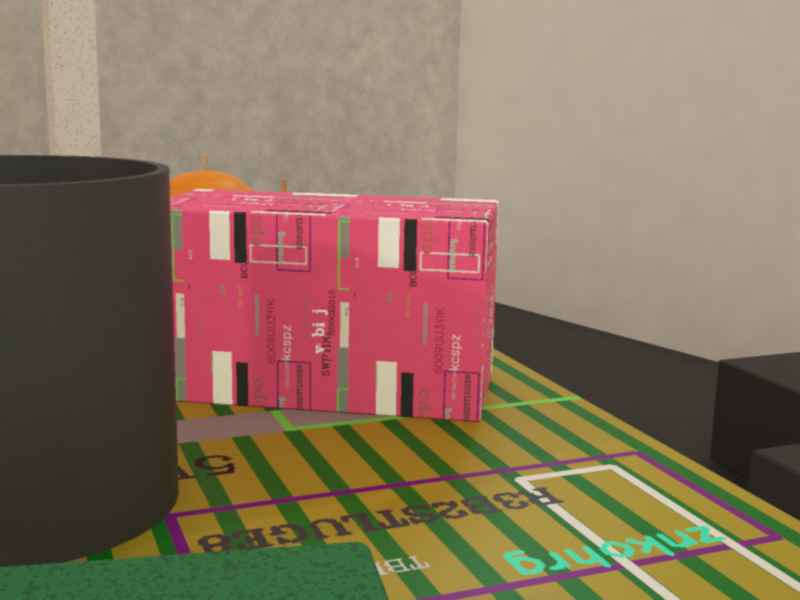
the box at [334, 302] vs the surface at [146, 451], which is further away
box at [334, 302]

the surface at [788, 490] vs the surface at [505, 320], which is further away
surface at [505, 320]

the surface at [37, 353] vs the surface at [316, 189], which is further away
surface at [316, 189]

What is the Euclidean distance between the box at [334, 302] and the surface at [37, 353]? Answer in meters. Just the number.
0.140

Work out how far the surface at [206, 253] is from the camera's viewpoint. Answer in meters. Just the number.
0.378

Camera distance of the surface at [218, 407]? Answer in meters. Just the number.
0.387

Based on this photo, what's the distance between the surface at [218, 407] and the surface at [788, 490]? Answer in meters. Just the number.
1.563

